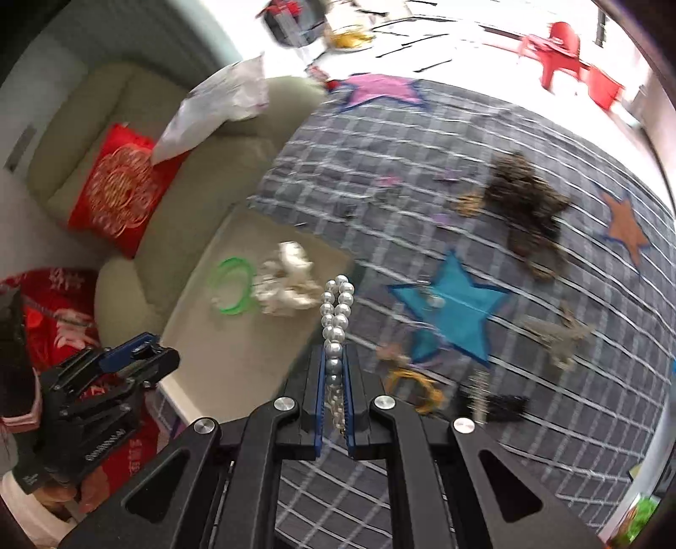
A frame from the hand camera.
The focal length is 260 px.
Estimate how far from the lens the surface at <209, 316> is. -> 0.339 m.
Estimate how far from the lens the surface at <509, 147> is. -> 0.270 m.
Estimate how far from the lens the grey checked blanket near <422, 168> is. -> 0.302 m.
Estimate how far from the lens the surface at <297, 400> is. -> 0.081 m.
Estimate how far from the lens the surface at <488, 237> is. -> 0.254 m.
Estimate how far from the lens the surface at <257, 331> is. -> 0.307 m.
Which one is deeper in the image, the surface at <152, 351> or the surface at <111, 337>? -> The surface at <111, 337>.
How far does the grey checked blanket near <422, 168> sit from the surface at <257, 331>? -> 0.298 m.
